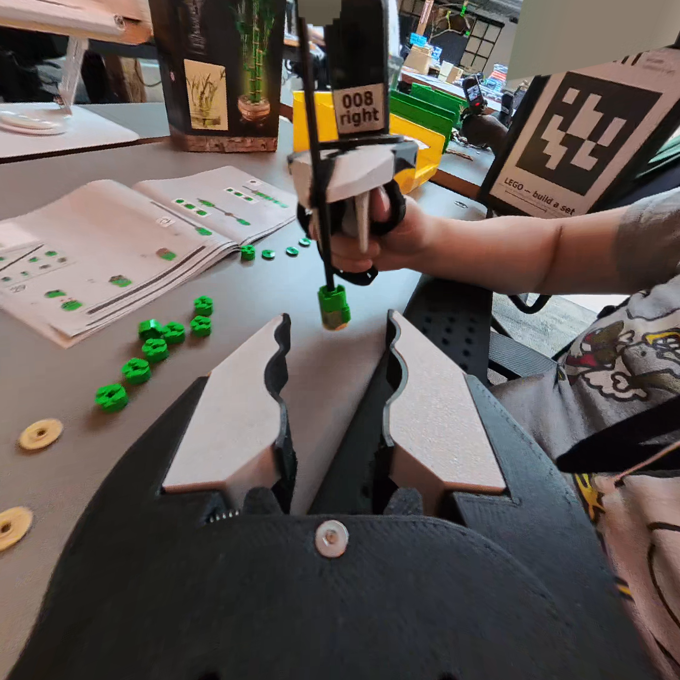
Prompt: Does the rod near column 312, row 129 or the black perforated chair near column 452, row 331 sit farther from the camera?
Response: the black perforated chair

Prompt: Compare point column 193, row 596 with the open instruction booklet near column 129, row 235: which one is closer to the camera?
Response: point column 193, row 596

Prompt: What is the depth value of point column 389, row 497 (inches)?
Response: 6.9 inches

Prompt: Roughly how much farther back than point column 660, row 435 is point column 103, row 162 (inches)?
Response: 8.4 inches

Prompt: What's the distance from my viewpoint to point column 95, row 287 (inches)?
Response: 9.9 inches

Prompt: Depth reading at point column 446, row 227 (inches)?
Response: 12.1 inches

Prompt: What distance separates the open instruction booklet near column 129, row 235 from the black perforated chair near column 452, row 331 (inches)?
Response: 14.0 inches

